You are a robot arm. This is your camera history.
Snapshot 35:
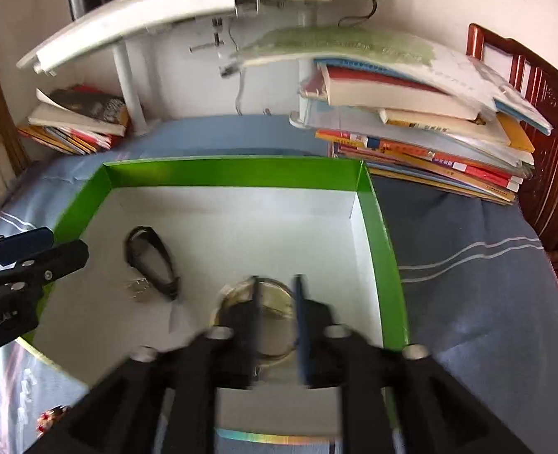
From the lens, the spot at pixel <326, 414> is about 13.8 cm away.
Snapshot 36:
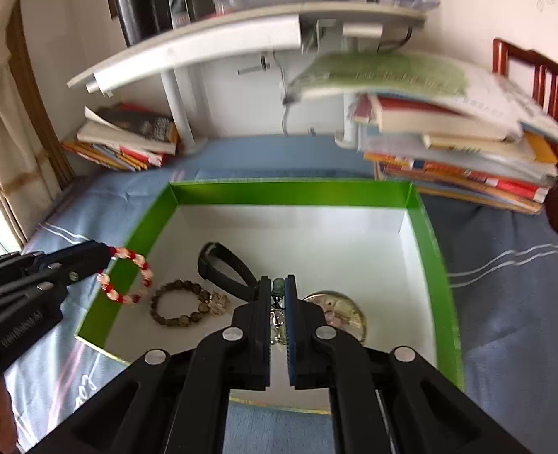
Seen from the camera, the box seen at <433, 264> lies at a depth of 17.4 cm.
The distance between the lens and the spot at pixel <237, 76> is 46.2 cm.
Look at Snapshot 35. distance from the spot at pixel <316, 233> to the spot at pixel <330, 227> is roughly 1.7 cm
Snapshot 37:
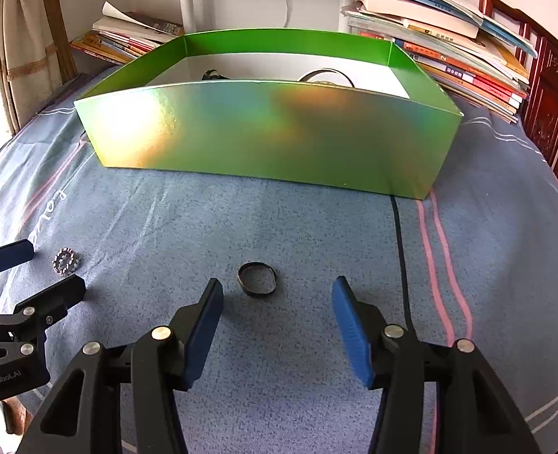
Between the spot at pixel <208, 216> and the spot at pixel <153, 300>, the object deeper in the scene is the spot at pixel <208, 216>.
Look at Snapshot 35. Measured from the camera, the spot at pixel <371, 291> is 17.8 cm away.
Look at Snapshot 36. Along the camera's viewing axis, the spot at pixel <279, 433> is 15.2 cm out.
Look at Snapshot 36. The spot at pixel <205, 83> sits 48.1 cm from the camera.
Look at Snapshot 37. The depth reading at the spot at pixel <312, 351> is 11.0 cm.
